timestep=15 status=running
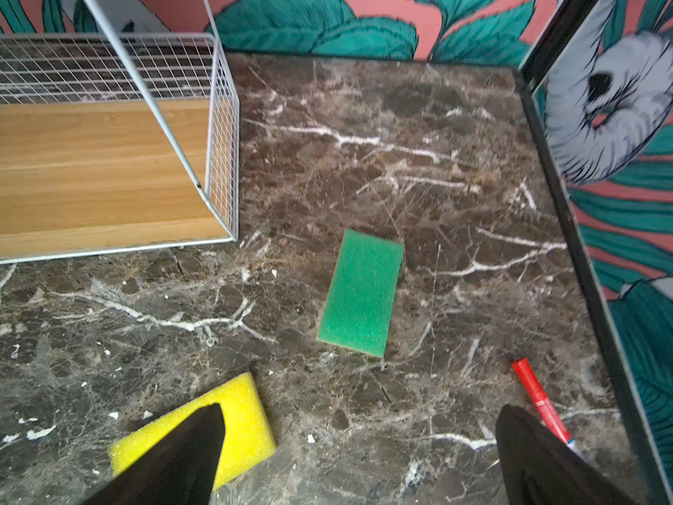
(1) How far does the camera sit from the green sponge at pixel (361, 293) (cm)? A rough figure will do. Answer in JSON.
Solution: {"value_cm": 29}
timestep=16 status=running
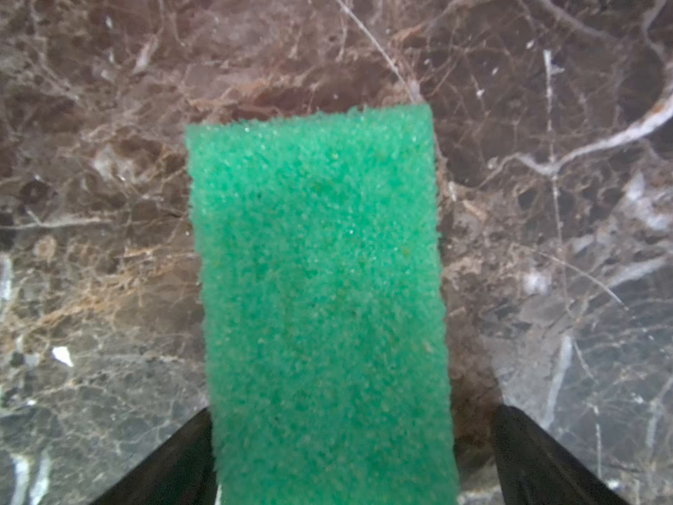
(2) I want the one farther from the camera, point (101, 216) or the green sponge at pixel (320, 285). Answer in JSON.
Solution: {"value": "point (101, 216)"}
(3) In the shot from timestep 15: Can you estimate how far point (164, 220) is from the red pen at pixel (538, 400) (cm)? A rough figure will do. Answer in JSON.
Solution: {"value_cm": 42}
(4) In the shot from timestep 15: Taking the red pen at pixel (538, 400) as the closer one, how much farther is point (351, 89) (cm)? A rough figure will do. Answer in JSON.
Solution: {"value_cm": 16}
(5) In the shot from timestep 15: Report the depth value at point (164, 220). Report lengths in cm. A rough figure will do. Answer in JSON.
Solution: {"value_cm": 32}
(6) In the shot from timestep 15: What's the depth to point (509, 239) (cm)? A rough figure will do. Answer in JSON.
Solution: {"value_cm": 34}
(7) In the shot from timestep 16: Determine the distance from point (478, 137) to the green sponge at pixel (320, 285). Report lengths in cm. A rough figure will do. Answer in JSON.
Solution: {"value_cm": 7}
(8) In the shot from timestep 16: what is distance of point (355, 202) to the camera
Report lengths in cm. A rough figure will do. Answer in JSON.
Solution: {"value_cm": 8}
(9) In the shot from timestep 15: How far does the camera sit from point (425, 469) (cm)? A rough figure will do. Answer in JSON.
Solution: {"value_cm": 25}
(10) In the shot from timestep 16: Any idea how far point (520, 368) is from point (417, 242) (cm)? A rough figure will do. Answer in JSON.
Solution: {"value_cm": 6}
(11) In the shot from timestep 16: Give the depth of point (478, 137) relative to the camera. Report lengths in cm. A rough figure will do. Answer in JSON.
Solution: {"value_cm": 9}
